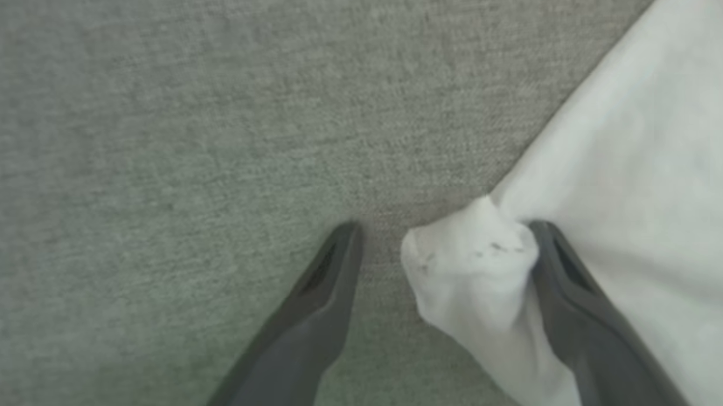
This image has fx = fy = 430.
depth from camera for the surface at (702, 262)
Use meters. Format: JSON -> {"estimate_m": 0.093}
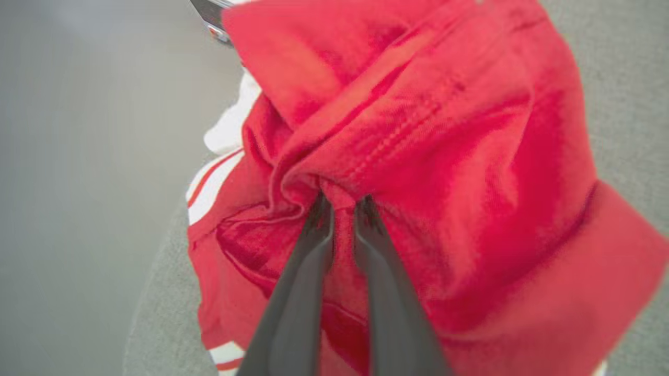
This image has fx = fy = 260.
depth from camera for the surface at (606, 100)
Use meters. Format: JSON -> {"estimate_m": 0.129}
